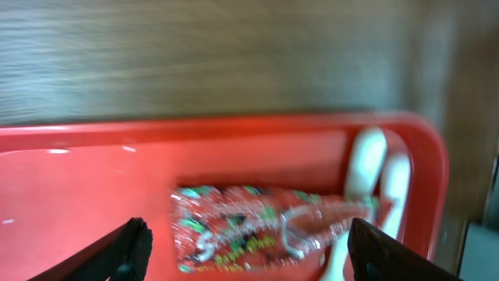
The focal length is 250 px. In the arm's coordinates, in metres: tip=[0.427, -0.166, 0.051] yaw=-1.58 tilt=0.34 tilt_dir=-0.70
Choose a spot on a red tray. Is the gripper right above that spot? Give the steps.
Red tray: at (90, 175)
Spot straight below the gripper: (226, 177)
Error right in the image ≈ -0.073 m
Error up in the image ≈ 0.006 m
Image right, in the arm's axes = (cos(yaw), sin(yaw)) = (cos(-1.58), sin(-1.58)) = (-0.009, -1.000)
Image up, in the arm's axes = (-sin(yaw), cos(yaw)) = (1.000, -0.009)
Move = error right · image right + error up · image up = -0.073 · (-0.009, -1.000) + 0.006 · (1.000, -0.009) = (0.007, 0.073) m
Target = tip + move = (0.427, -0.166) + (0.007, 0.073) = (0.434, -0.093) m
Distance to move = √(0.007² + 0.073²) = 0.073 m
Lined up (within 0.02 m)? 0.073 ≥ 0.02, so no
